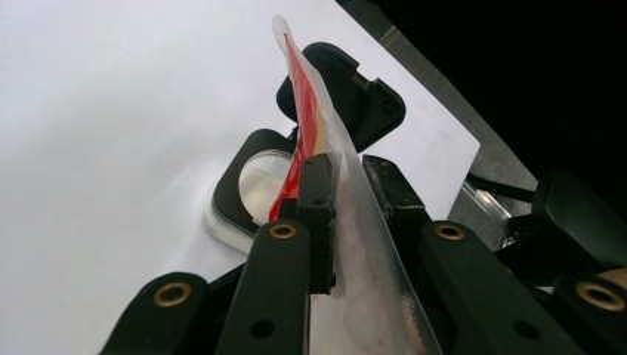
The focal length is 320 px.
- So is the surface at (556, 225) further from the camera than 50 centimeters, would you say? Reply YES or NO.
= NO
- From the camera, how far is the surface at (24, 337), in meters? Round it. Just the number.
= 0.21
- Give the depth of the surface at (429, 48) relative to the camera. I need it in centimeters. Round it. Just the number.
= 117
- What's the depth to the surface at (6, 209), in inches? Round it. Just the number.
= 9
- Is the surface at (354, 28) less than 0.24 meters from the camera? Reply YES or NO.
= NO
